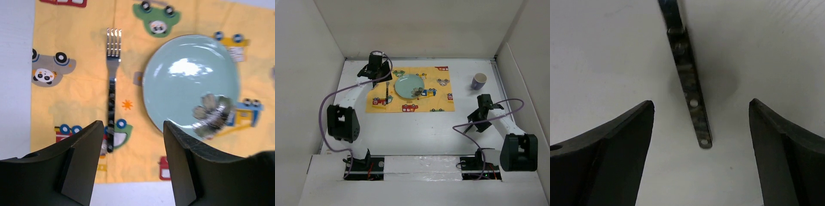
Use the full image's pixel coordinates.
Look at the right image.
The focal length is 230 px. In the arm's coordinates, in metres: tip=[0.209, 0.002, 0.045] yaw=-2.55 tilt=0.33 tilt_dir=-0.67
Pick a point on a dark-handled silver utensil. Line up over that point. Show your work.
Dark-handled silver utensil: at (687, 74)
Spot straight below the gripper: (705, 83)
Offset right in the image ≈ -0.011 m
Offset up in the image ≈ 0.012 m
Image right, in the arm's axes = (cos(yaw), sin(yaw)) = (cos(-2.55), sin(-2.55)) = (-0.830, -0.558)
Image up, in the arm's axes = (-sin(yaw), cos(yaw)) = (0.558, -0.830)
Move = offset right × image right + offset up × image up = -0.011 × (-0.830, -0.558) + 0.012 × (0.558, -0.830) = (0.016, -0.004) m
New position = tip + move = (0.209, 0.002) + (0.016, -0.004) = (0.225, -0.002) m
Length of the move = √(0.016² + (-0.004)²) = 0.016 m
Lined up to begin with (within 0.02 m)? 0.016 < 0.02, so yes
